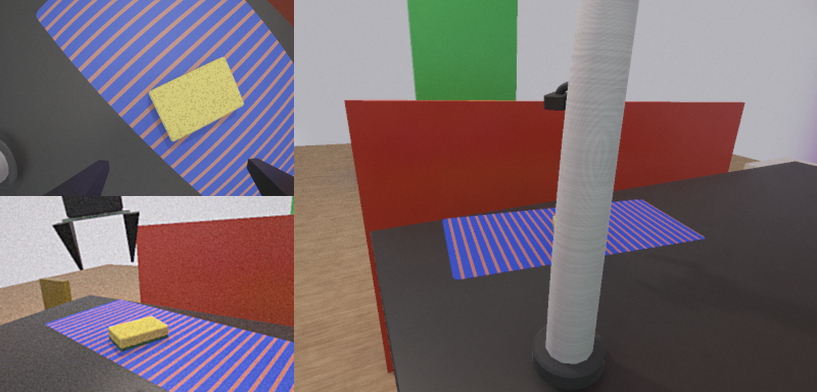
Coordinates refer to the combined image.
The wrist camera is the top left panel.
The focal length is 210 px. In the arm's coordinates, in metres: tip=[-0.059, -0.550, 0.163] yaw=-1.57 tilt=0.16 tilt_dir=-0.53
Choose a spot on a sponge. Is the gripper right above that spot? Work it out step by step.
Sponge: pixel (197, 99)
Spot straight below the gripper: (161, 120)
Gap right in the image ≈ 0.042 m
Gap up in the image ≈ 0.031 m
Image right, in the arm's axes = (cos(yaw), sin(yaw)) = (cos(-1.57), sin(-1.57)) = (0.001, -1.000)
Image up, in the arm's axes = (-sin(yaw), cos(yaw)) = (1.000, 0.001)
Move = gap right × image right + gap up × image up = 0.042 × (0.001, -1.000) + 0.031 × (1.000, 0.001) = (0.031, -0.042) m
Goal = tip + move = (-0.059, -0.550) + (0.031, -0.042) = (-0.028, -0.592) m
Length of the move = √(0.031² + (-0.042)²) = 0.052 m
Lined up (within 0.02 m)? 0.052 ≥ 0.02, so no
